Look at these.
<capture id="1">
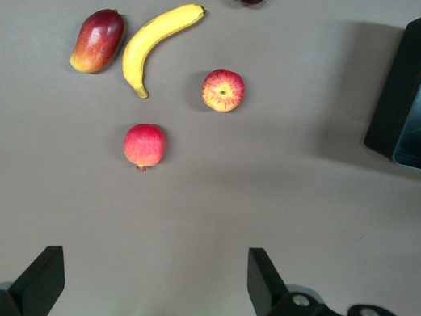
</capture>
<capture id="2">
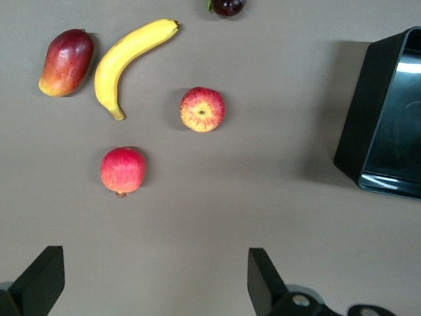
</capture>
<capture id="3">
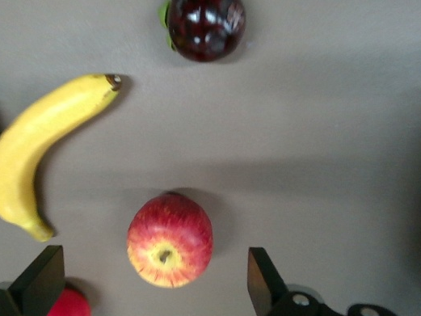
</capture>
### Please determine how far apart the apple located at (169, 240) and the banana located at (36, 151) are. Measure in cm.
14 cm

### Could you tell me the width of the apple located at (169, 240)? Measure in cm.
7 cm

